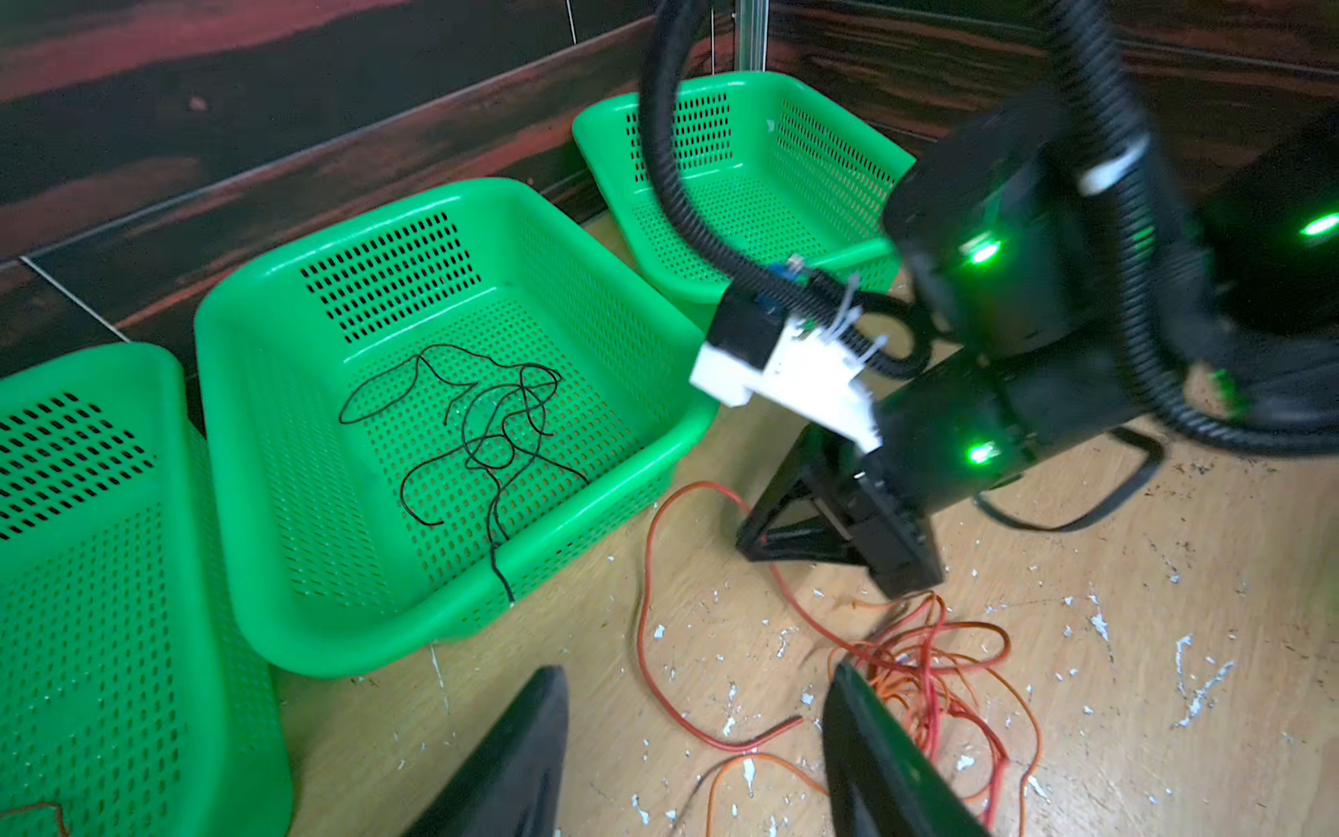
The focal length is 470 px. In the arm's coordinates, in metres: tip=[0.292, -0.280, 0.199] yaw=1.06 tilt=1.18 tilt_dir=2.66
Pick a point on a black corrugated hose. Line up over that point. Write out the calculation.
Black corrugated hose: pixel (1104, 109)
Going straight down, the gripper lands at: (712, 798)
Gap right in the image ≈ 0.103 m
Gap up in the image ≈ 0.101 m
Image right, in the arm's axes = (cos(yaw), sin(yaw)) = (cos(1.06), sin(1.06)) = (0.489, 0.872)
Image up, in the arm's axes = (-sin(yaw), cos(yaw)) = (-0.872, 0.489)
Move = gap right · image right + gap up · image up = 0.103 · (0.489, 0.872) + 0.101 · (-0.872, 0.489) = (-0.038, 0.139) m
Target = tip + move = (0.292, -0.280) + (-0.038, 0.139) = (0.254, -0.141) m
Length of the move = √((-0.038)² + 0.139²) = 0.144 m
Lined up already (within 0.02 m)? 0.144 ≥ 0.02, so no
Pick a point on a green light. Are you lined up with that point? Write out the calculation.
Green light: pixel (983, 451)
Going straight down, the gripper lands at: (712, 798)
Gap right in the image ≈ 0.118 m
Gap up in the image ≈ 0.094 m
Image right, in the arm's axes = (cos(yaw), sin(yaw)) = (cos(1.06), sin(1.06)) = (0.489, 0.872)
Image up, in the arm's axes = (-sin(yaw), cos(yaw)) = (-0.872, 0.489)
Move = gap right · image right + gap up · image up = 0.118 · (0.489, 0.872) + 0.094 · (-0.872, 0.489) = (-0.024, 0.149) m
Target = tip + move = (0.292, -0.280) + (-0.024, 0.149) = (0.268, -0.131) m
Length of the move = √((-0.024)² + 0.149²) = 0.151 m
Lined up (within 0.02 m)? 0.151 ≥ 0.02, so no
